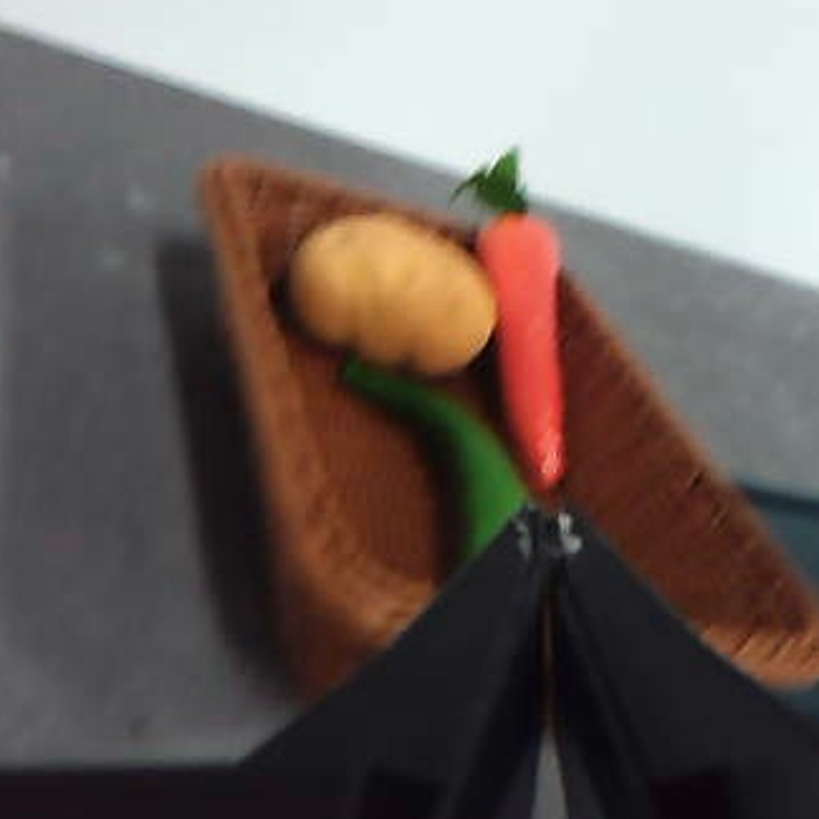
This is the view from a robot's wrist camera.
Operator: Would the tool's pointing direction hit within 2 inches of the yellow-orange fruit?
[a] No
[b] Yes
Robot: [a]
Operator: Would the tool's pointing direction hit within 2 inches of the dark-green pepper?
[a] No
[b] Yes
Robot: [a]
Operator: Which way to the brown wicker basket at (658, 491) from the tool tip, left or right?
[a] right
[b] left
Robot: [a]
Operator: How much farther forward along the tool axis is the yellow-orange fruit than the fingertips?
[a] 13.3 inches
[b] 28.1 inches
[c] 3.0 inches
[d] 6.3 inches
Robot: [a]
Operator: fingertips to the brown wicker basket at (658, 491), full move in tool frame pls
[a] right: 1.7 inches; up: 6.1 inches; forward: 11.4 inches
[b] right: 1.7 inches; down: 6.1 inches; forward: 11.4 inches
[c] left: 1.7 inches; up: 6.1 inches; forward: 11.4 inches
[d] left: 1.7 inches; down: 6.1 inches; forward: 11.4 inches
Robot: [b]
